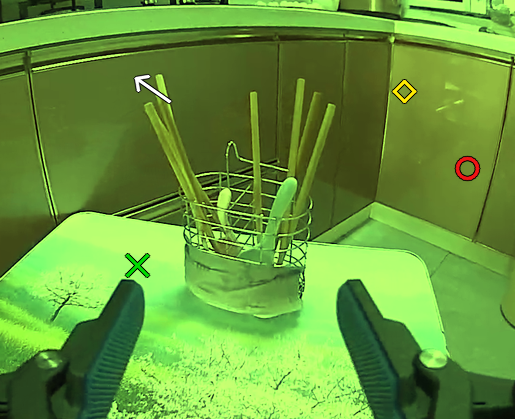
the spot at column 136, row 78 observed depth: 24.0 in
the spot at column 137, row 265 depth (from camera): 19.9 in
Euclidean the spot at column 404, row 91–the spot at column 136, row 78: 38.3 in
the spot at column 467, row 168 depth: 44.9 in
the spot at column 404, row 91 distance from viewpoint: 48.0 in
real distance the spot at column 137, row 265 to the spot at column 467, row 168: 43.8 in
